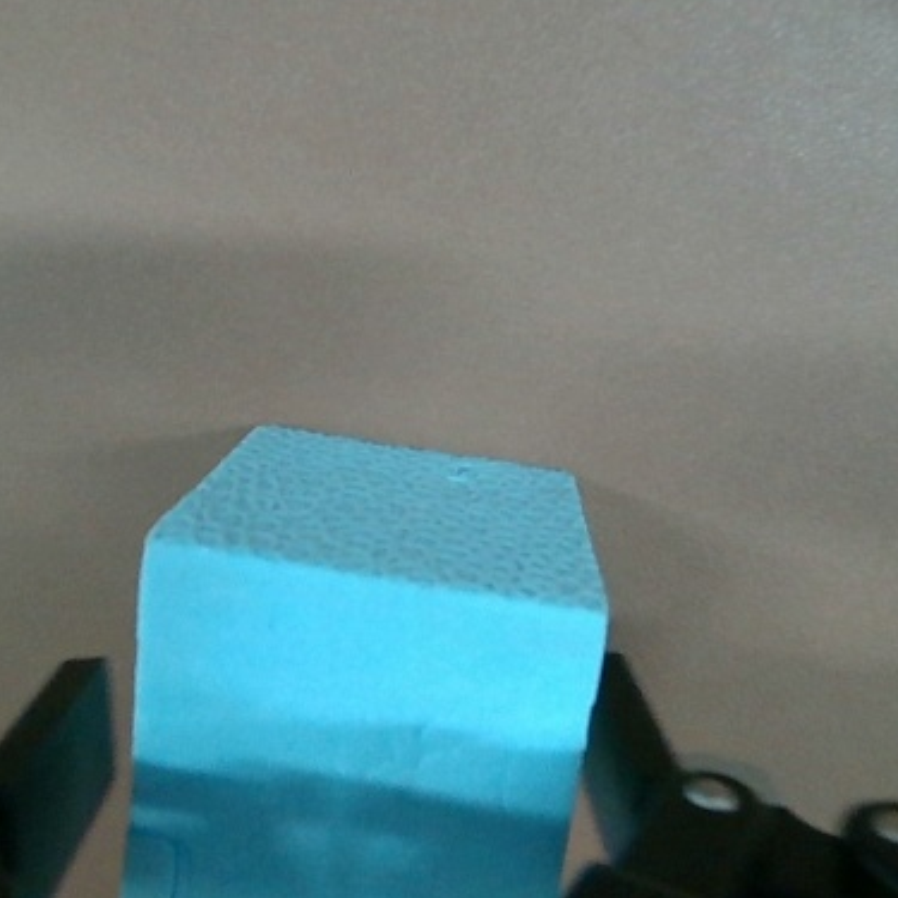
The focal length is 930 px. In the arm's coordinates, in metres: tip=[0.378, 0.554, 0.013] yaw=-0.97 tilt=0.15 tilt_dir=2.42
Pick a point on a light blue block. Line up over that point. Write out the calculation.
Light blue block: pixel (369, 671)
Spot straight below the gripper: (346, 678)
Offset right in the picture: about 0.013 m
Offset up in the picture: about 0.026 m
Picture right, in the arm's axes = (cos(yaw), sin(yaw)) = (cos(-0.97), sin(-0.97)) = (0.565, -0.825)
Picture up, in the arm's axes = (-sin(yaw), cos(yaw)) = (0.825, 0.565)
Move = offset right * picture right + offset up * picture up = 0.013 * (0.565, -0.825) + 0.026 * (0.825, 0.565) = (0.029, 0.004) m
Goal = tip + move = (0.378, 0.554) + (0.029, 0.004) = (0.407, 0.558) m
Length of the move = sqrt(0.029^2 + 0.004^2) = 0.029 m
Already lined up (within 0.02 m)? 0.029 >= 0.02, so no
